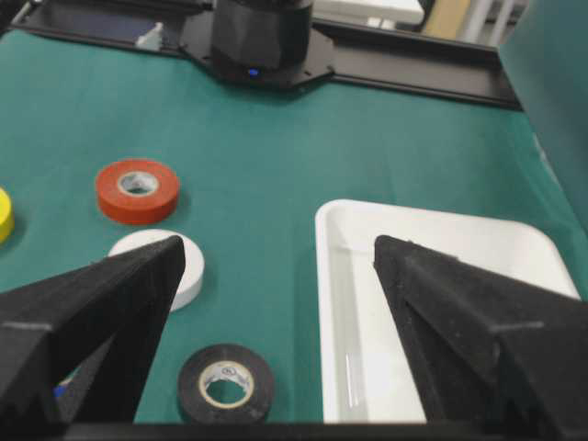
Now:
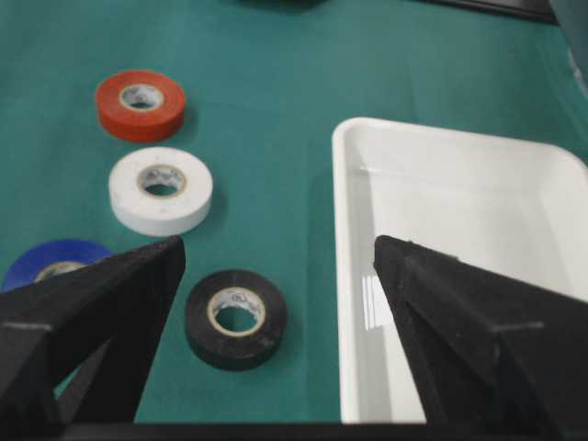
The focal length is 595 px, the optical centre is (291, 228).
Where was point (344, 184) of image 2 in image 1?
[326, 262]
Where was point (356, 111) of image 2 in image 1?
[338, 194]
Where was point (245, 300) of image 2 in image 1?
[235, 374]
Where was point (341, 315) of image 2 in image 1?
[325, 386]
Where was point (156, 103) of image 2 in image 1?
[152, 188]
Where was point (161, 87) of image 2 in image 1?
[156, 174]
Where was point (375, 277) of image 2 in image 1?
[358, 353]
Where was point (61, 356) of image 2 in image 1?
on the gripper
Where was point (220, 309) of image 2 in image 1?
[210, 382]
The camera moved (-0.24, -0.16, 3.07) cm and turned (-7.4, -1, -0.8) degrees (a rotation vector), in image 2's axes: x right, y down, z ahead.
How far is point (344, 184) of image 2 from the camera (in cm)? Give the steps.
In image 1: (326, 262)
Lens distortion: small
Without the rotation = (326, 262) rotated by (7.4, 1, 0.8) degrees = (337, 186)
Parallax in x = 337 − 344 = -7 px, too small to triangulate
Depth ≈ 44.0 cm
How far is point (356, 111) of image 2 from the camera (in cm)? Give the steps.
In image 1: (338, 194)
Lens distortion: small
Without the rotation = (338, 194) rotated by (7.4, 1, 0.8) degrees = (350, 117)
Parallax in x = 350 − 356 = -6 px, too small to triangulate
Depth ≈ 56.8 cm
